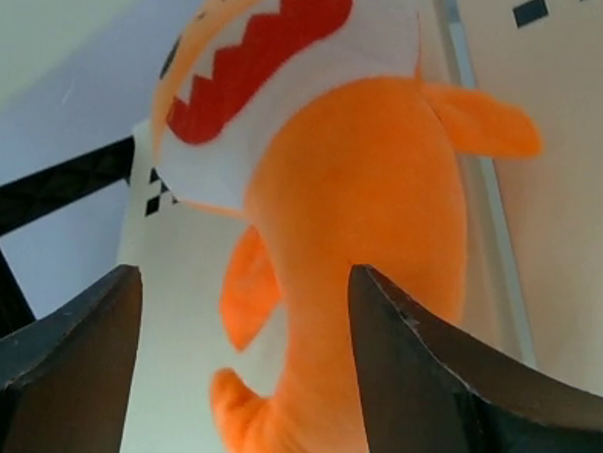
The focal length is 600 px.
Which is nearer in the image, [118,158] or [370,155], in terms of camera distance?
[370,155]

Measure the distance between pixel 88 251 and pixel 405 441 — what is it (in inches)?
17.97

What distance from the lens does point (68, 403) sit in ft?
0.291

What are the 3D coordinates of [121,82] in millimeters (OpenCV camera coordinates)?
(-159, -127, 516)

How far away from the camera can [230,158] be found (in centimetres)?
20.4

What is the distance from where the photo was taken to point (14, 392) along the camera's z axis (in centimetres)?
7.2

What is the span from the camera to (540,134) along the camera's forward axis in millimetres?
225

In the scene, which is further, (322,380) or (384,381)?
(322,380)

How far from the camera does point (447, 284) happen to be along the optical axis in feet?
0.608

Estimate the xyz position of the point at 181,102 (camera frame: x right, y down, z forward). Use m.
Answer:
(-0.043, -0.045, 0.212)

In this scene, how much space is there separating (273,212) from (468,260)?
0.076m

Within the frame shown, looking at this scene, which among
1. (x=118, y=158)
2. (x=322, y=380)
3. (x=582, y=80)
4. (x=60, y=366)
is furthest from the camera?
(x=118, y=158)

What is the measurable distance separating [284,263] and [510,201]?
0.089m

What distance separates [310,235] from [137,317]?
0.064 m

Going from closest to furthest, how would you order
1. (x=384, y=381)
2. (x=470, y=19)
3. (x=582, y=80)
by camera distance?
(x=384, y=381) → (x=582, y=80) → (x=470, y=19)

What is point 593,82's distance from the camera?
0.220 m

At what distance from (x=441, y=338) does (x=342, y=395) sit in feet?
0.268

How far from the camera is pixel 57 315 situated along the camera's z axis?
10.6 cm

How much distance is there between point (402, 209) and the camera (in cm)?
18.5

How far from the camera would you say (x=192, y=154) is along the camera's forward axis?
21.1cm

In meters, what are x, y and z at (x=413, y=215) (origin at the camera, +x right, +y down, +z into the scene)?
(0.034, -0.003, 0.185)

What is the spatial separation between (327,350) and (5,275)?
0.724 ft

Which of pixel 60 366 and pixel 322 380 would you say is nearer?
pixel 60 366
